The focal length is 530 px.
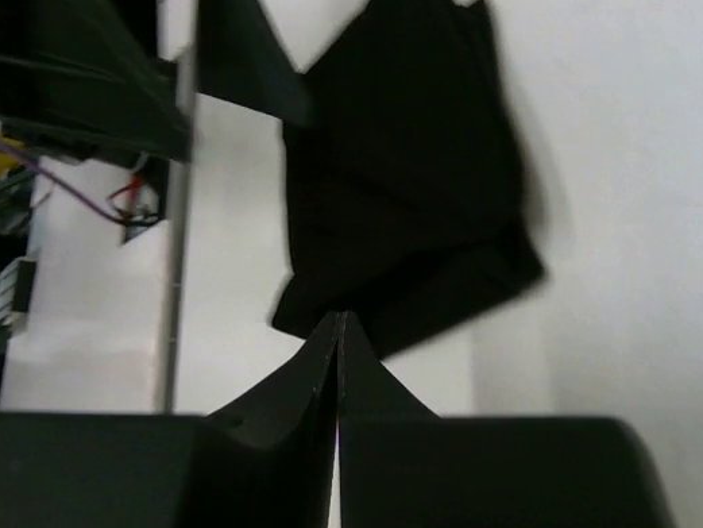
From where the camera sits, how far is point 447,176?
253mm

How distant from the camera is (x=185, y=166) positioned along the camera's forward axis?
1.752 ft

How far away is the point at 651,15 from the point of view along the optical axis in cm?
21.8

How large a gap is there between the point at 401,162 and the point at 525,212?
7.0cm

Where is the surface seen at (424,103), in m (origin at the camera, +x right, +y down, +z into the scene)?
(0.038, -0.084, 0.276)

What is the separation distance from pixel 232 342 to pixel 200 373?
5.2 centimetres

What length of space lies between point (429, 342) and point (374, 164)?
0.330 ft

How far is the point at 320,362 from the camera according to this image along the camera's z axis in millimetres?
105

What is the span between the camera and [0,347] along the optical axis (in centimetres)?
100.7

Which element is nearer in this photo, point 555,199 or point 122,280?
point 555,199

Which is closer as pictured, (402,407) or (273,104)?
(402,407)

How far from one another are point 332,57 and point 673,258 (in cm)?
24.5

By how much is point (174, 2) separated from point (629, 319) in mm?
646

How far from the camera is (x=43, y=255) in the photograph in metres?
0.87

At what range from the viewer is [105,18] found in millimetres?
182

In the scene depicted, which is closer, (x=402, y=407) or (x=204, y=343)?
(x=402, y=407)

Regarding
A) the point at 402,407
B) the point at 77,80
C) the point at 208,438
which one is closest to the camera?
the point at 208,438

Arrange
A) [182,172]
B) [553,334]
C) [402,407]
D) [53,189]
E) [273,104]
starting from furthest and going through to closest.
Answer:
1. [53,189]
2. [182,172]
3. [273,104]
4. [553,334]
5. [402,407]

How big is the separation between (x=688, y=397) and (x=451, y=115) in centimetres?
16.0

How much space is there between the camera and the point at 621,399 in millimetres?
198

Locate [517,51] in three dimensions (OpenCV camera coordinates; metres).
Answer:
(0.084, -0.107, 0.264)

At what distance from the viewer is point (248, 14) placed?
0.26 m

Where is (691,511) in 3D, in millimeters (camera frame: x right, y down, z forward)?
(116, 84, 175)
